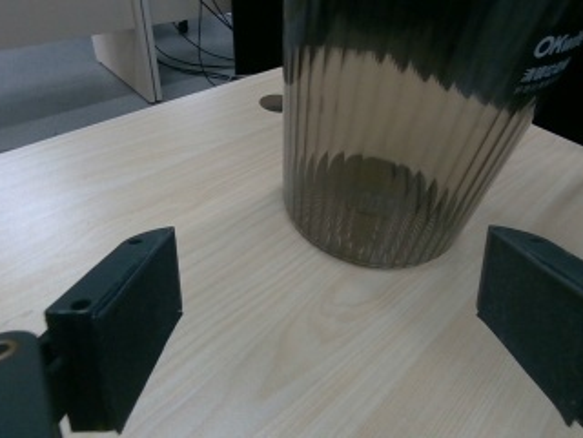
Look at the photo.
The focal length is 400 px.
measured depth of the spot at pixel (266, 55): 64.6 in
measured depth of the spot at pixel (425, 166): 10.0 in
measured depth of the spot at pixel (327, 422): 9.4 in
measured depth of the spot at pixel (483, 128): 9.2 in
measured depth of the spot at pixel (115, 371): 2.7 in
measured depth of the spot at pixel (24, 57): 77.3 in
